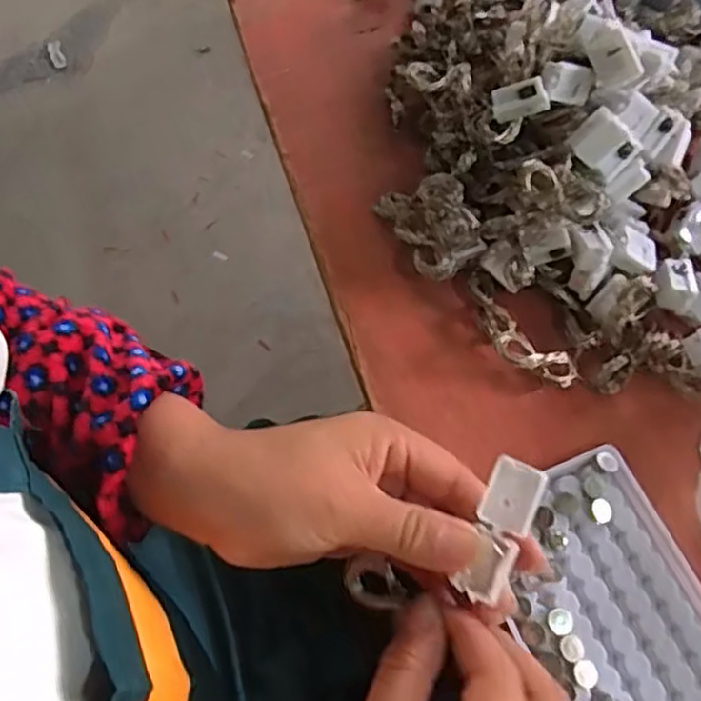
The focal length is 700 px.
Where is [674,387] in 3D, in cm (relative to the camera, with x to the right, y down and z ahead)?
(17.1, 1.7, 41.0)

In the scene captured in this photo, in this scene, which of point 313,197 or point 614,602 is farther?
point 313,197

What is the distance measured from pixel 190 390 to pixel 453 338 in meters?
0.158

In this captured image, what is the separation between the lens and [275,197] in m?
1.044

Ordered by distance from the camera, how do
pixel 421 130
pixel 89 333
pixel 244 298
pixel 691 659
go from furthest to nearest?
pixel 244 298, pixel 421 130, pixel 691 659, pixel 89 333

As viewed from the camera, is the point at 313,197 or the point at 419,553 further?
the point at 313,197

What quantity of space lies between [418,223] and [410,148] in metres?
0.072

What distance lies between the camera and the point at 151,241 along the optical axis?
3.274 ft

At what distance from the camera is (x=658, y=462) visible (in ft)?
1.291

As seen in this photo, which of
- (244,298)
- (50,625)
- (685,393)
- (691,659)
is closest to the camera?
(50,625)

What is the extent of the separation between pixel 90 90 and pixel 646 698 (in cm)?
110.0

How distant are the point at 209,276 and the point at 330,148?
57.4cm

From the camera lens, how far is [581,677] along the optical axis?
0.350 metres

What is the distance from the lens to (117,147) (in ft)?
3.456

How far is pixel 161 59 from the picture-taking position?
1125mm

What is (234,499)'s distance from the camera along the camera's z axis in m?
0.283

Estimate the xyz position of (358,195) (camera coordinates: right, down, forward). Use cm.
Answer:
(0.2, -10.3, 45.0)

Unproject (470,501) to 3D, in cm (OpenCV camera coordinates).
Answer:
(4.6, 6.1, 30.4)

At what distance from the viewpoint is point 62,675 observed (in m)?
0.236

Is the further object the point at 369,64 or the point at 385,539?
the point at 369,64

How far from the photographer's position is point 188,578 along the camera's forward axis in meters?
0.419

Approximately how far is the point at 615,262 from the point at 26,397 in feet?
1.039

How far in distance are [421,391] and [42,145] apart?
91.2 cm
